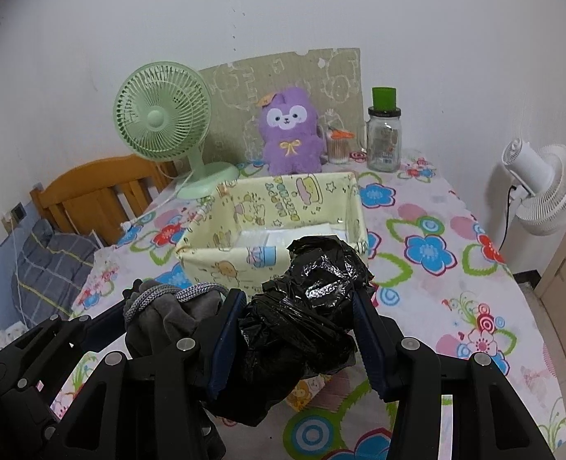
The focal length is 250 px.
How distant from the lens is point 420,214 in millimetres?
385

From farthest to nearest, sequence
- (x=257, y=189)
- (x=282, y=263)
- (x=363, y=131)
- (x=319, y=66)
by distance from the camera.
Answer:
1. (x=363, y=131)
2. (x=319, y=66)
3. (x=257, y=189)
4. (x=282, y=263)

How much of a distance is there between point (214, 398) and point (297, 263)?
0.071 m

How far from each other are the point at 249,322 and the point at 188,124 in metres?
0.446

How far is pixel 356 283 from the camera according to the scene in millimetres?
111

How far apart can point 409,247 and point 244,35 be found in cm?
59.7

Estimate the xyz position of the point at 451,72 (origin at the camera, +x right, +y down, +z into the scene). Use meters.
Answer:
(0.433, -0.419, 0.457)

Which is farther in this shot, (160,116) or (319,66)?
(319,66)

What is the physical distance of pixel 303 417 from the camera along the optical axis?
7.27 inches

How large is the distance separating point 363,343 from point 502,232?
2.606ft

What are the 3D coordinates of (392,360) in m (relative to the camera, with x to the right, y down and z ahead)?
(0.034, 0.041, 0.067)

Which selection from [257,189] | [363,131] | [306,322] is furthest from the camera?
[363,131]

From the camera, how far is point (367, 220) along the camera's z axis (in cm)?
39.7

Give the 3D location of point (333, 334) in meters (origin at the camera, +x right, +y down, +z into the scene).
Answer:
(0.021, 0.044, 0.099)

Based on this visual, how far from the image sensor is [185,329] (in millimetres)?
108

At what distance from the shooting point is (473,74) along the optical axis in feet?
1.442

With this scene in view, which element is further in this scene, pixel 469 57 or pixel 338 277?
pixel 469 57

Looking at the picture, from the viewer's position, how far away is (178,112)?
1.352ft

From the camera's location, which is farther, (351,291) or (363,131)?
(363,131)

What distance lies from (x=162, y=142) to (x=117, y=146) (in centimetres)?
40.2

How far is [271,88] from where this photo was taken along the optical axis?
56.8cm

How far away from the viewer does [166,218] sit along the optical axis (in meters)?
0.514

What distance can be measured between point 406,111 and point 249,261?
0.585 metres
